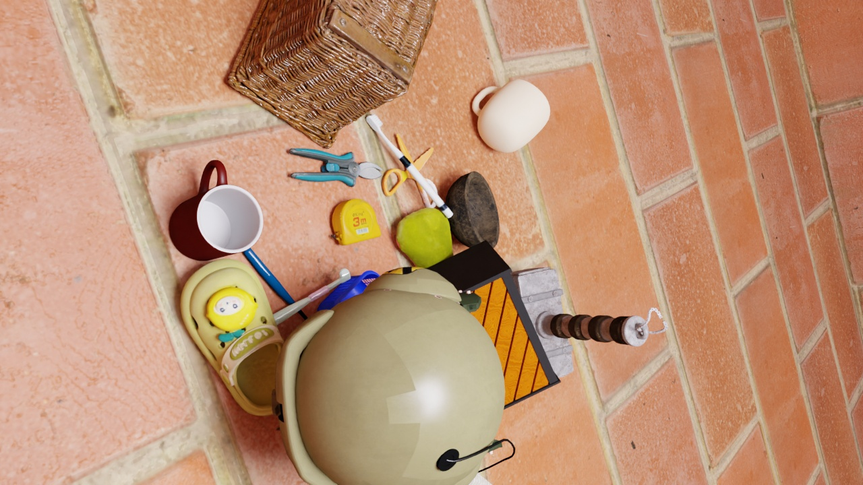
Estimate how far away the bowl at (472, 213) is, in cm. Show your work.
Edges: (465, 174), (478, 243)
Real size ~ 10.9 cm
Size in the image = sqrt((478 - 465)**2 + (243 - 174)**2) = 70 px
Focal length ~ 620 px
Depth = focal length * real size / size in the image = 620 * 10.9 / 70 = 96.5 cm
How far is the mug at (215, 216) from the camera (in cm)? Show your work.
Edges: (242, 188), (191, 259)
Real size ~ 9.5 cm
Size in the image = sqrt((242 - 191)**2 + (259 - 188)**2) = 87 px
Depth = focal length * real size / size in the image = 620 * 9.5 / 87 = 67.7 cm
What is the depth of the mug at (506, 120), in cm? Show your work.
Edges: (471, 108), (550, 108)
Real size ~ 13.1 cm
Size in the image = 550 - 471 = 79 px
Depth = focal length * real size / size in the image = 620 * 13.1 / 79 = 102.8 cm
